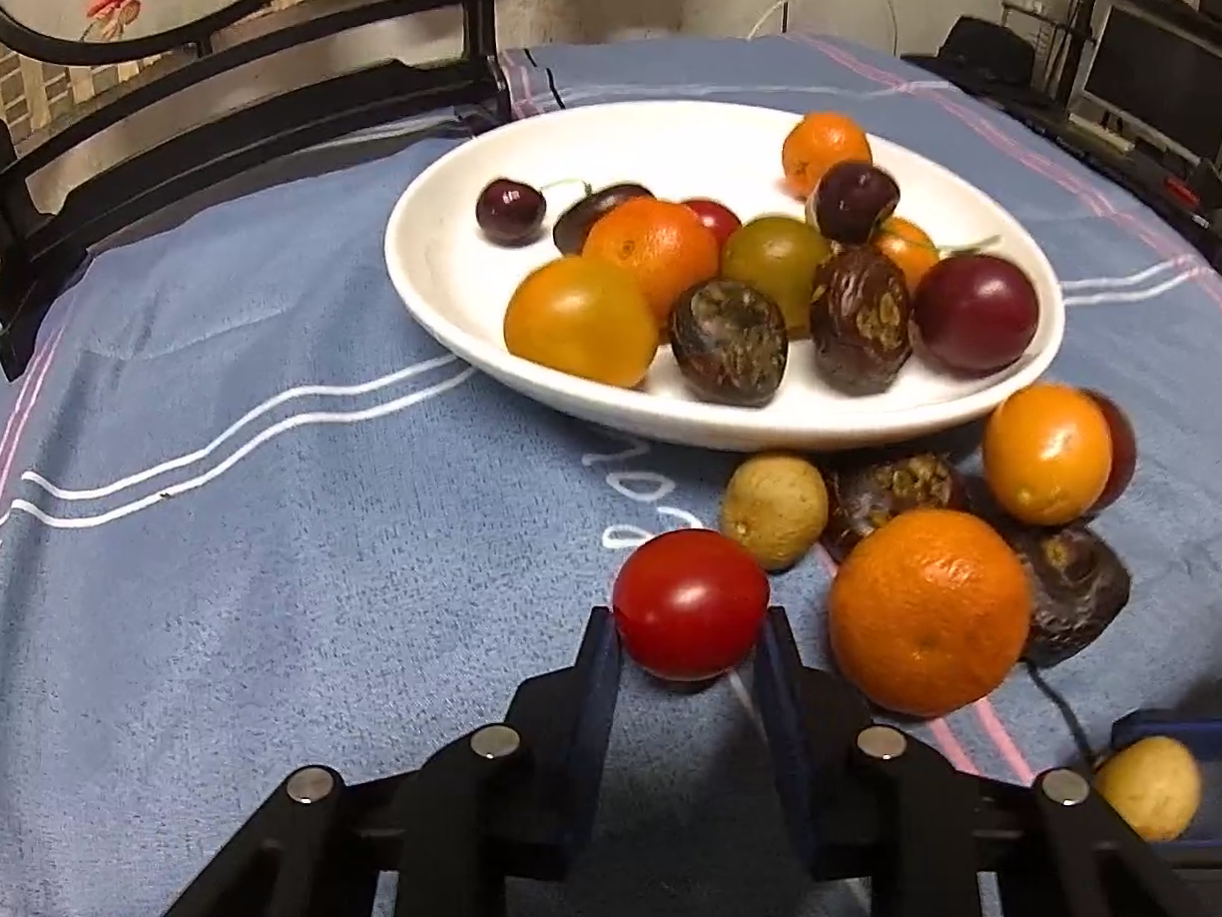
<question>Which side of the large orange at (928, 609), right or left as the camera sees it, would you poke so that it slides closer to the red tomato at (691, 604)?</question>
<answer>right</answer>
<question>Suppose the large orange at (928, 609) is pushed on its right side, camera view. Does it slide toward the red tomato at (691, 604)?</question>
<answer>yes</answer>
